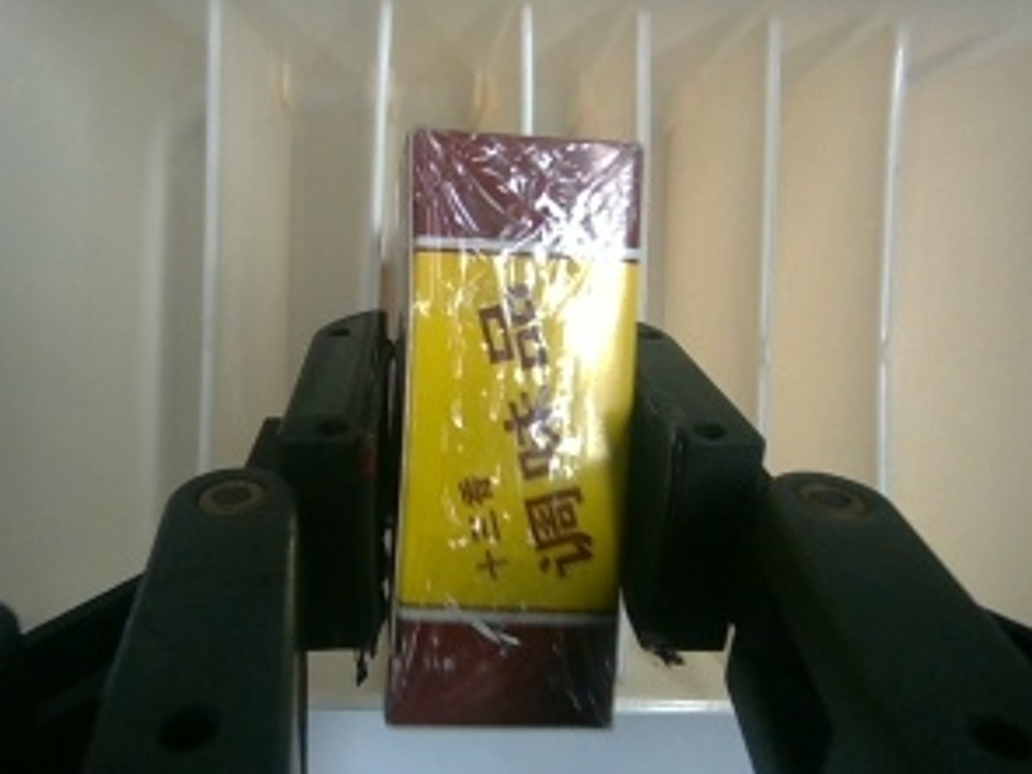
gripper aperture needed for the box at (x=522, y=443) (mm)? 24 millimetres
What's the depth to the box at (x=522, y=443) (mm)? 78 millimetres
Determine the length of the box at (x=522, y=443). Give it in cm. 6.0 centimetres
